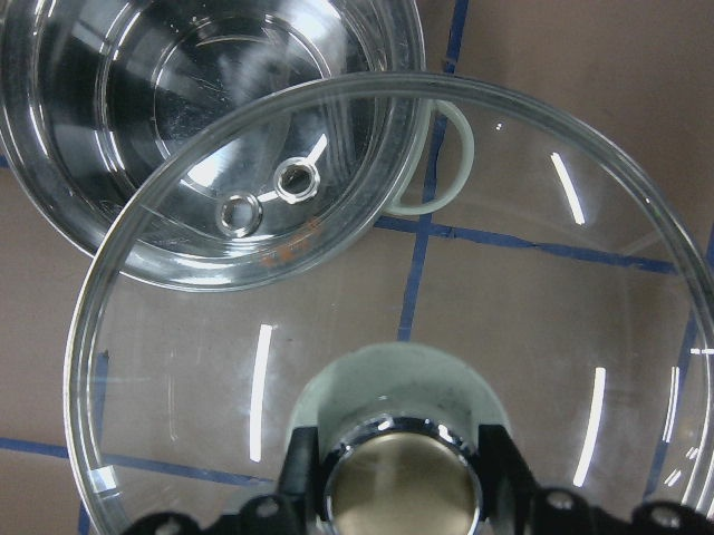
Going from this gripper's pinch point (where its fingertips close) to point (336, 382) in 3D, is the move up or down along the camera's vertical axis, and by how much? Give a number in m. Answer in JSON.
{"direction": "up", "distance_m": 0.023}

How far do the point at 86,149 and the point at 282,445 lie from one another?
0.26 metres

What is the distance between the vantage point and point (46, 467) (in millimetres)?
447

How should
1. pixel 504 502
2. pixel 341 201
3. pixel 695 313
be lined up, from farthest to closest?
pixel 341 201 > pixel 695 313 > pixel 504 502

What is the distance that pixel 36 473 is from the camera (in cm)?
44.8

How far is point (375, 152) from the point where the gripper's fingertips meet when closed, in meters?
0.18

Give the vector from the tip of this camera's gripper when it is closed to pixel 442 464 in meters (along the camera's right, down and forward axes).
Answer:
(0.010, -0.007, -0.027)

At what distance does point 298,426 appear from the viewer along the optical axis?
0.512 ft

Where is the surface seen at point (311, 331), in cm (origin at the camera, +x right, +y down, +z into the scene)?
(-3.9, 5.3, 43.1)

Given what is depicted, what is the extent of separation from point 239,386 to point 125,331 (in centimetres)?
10.0

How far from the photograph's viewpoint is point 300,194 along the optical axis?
0.31 metres

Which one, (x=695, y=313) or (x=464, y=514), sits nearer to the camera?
(x=464, y=514)

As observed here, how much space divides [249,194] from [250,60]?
0.409 feet

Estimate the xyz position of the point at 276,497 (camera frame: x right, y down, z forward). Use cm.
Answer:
(-1.8, 5.1, 11.4)

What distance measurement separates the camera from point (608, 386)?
0.43 metres

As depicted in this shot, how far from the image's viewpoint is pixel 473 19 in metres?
0.40

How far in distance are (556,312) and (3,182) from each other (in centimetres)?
46.4

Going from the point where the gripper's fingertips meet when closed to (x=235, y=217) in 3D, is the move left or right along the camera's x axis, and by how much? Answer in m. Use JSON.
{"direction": "left", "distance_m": 0.087}

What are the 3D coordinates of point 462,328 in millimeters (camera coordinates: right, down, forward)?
(85, 50, 430)

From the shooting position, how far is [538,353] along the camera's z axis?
43.2 cm

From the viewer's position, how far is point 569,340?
430 millimetres

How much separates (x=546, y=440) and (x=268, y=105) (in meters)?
0.38

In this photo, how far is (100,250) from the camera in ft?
0.62

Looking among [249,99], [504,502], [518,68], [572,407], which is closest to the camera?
[504,502]

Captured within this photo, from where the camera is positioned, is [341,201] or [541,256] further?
[541,256]

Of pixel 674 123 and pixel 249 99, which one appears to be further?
pixel 674 123

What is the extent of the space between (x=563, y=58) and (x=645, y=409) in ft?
0.97
